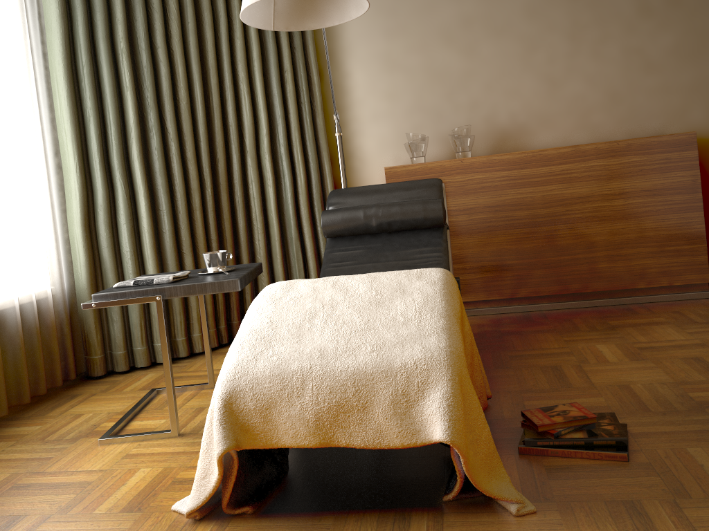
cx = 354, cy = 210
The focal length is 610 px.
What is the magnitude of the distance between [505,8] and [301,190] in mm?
1692

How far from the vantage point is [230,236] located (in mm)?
3443

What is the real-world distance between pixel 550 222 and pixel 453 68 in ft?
3.84

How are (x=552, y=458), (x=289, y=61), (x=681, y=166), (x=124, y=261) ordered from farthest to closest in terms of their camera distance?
(x=289, y=61)
(x=681, y=166)
(x=124, y=261)
(x=552, y=458)

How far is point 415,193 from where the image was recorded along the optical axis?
2.90 metres

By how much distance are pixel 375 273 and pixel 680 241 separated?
2173mm

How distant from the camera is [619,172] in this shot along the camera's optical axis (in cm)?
331

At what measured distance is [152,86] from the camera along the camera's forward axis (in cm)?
315

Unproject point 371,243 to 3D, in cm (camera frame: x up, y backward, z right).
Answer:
(-15, -280, 8)

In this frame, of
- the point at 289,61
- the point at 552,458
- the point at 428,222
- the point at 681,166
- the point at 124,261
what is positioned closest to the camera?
the point at 552,458

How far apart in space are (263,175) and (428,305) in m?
2.14

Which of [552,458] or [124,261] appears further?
[124,261]

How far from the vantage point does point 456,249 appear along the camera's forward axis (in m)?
3.47

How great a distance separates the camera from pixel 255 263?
8.41 feet

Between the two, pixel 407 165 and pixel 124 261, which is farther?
pixel 407 165

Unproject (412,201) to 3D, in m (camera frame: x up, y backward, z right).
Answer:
(0.04, -2.77, 0.26)

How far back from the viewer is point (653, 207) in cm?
329

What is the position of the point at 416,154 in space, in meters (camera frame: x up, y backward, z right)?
(0.33, -3.59, 0.36)

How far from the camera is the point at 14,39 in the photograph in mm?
2739

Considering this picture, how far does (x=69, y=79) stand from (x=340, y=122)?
1.66 meters

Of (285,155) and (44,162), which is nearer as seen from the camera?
(44,162)

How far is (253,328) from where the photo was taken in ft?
5.47

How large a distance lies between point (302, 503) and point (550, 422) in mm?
706
